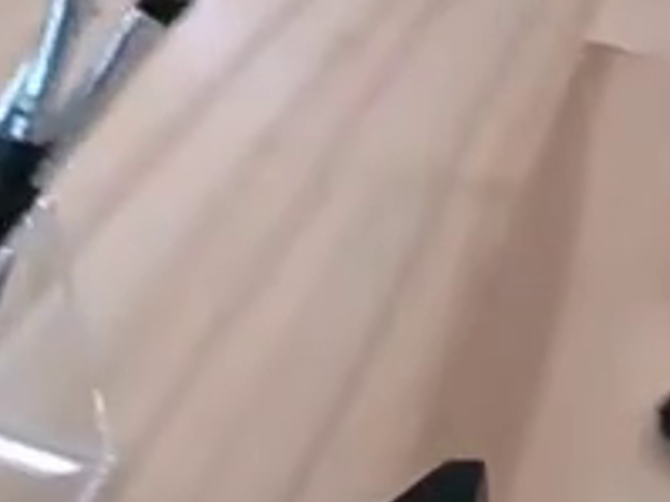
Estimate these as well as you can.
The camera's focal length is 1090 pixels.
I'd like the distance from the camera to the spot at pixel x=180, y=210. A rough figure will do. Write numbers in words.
Thirty-six centimetres.

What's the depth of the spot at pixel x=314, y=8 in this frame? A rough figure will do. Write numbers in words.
Forty-six centimetres.

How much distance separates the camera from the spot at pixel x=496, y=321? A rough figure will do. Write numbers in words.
Thirty-one centimetres.

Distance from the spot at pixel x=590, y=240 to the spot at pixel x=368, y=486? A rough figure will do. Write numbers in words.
Twelve centimetres.

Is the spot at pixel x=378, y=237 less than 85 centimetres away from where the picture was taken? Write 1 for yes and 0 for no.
1

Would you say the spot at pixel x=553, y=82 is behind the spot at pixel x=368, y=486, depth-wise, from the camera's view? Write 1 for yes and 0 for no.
1

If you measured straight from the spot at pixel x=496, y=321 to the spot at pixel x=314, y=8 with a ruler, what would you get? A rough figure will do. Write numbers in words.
Nineteen centimetres.

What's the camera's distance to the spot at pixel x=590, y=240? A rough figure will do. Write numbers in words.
Thirty-four centimetres.

